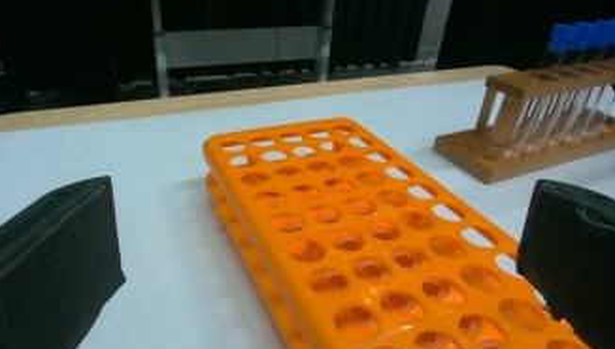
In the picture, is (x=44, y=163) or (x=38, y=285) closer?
(x=38, y=285)

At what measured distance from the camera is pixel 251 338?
0.682 feet

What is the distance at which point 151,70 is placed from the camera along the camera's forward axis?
2.15 meters

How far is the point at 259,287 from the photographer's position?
21.2cm

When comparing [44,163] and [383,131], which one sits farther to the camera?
[383,131]

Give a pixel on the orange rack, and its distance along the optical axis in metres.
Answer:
(370, 253), 0.200 metres

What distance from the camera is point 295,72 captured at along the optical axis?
7.893ft

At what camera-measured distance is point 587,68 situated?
382 mm

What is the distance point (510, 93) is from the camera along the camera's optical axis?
33.0 cm

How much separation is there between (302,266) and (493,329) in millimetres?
82

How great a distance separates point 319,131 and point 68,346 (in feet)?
0.86

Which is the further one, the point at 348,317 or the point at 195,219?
the point at 195,219

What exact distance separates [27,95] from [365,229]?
2.08m

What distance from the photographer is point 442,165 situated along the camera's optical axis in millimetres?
386

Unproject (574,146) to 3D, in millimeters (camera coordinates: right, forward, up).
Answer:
(256, 411, 27)

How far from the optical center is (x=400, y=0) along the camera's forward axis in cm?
260.4

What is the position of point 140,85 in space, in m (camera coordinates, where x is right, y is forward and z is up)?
(-0.879, 2.099, 0.466)

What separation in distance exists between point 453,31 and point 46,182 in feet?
5.20
